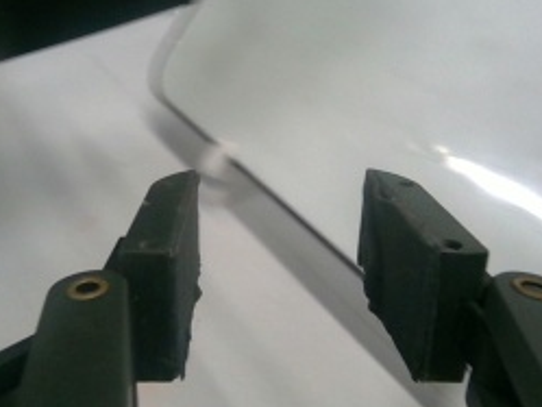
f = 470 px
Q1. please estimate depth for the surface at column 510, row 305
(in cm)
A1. 6.6 centimetres

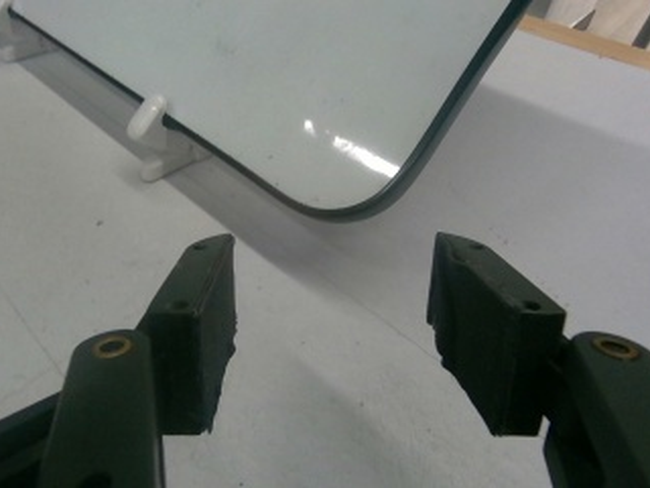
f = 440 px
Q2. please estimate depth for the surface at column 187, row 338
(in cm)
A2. 7.0 centimetres

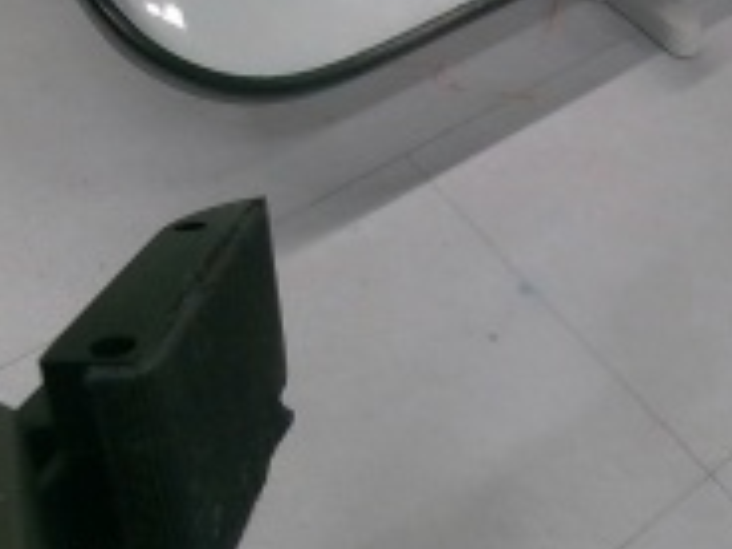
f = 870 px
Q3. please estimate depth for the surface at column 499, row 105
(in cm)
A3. 19.7 centimetres

